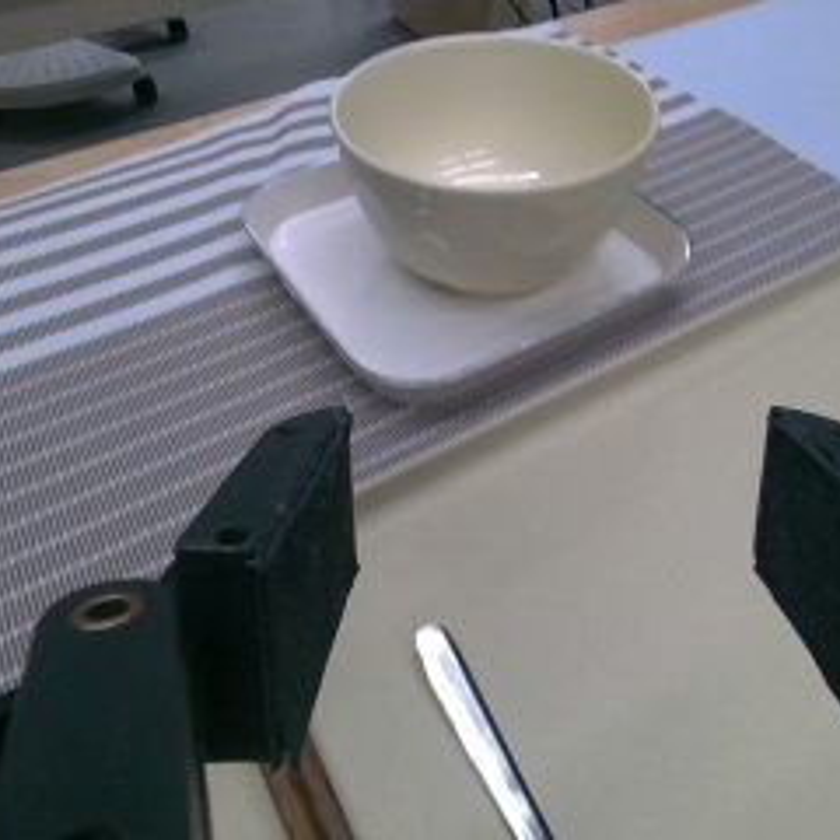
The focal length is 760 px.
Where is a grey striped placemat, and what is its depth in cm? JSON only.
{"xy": [33, 358], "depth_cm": 28.7}
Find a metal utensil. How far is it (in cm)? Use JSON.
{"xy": [449, 680], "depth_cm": 20.1}
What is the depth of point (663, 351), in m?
0.274
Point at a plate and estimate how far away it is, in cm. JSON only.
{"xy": [425, 341], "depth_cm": 29.0}
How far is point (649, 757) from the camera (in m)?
0.188
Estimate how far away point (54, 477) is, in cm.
24.9
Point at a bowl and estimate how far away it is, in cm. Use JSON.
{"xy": [498, 124], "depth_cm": 32.9}
